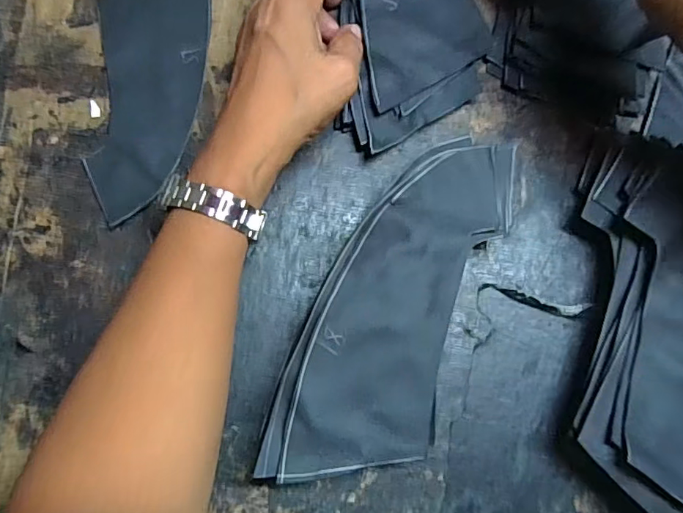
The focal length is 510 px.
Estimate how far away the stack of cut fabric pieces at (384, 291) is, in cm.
27.8
